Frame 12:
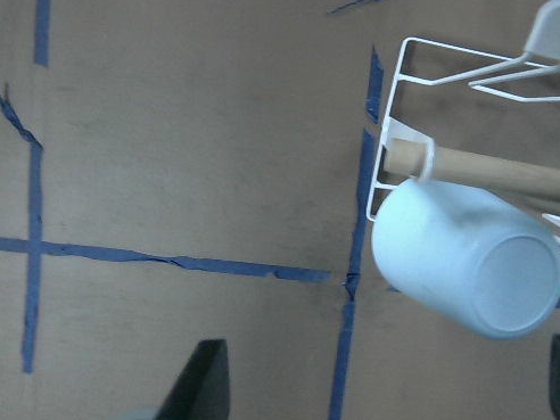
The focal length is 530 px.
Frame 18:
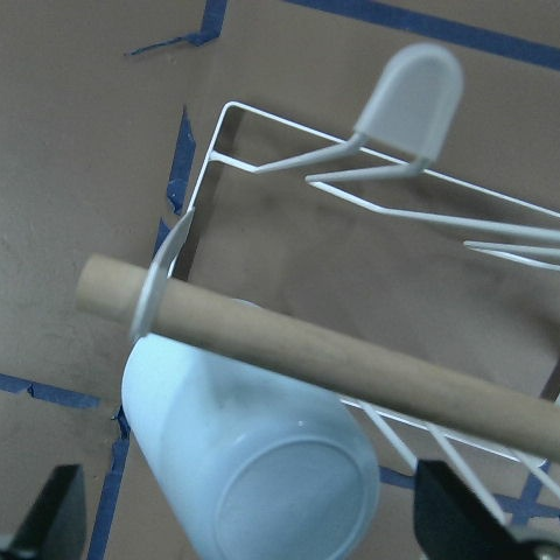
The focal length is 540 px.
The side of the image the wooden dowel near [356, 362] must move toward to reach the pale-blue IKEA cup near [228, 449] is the left.
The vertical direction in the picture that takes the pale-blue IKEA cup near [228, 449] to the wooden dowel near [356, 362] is up.
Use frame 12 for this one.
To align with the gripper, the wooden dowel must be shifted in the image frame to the left.
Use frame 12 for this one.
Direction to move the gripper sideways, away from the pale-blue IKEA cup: left.
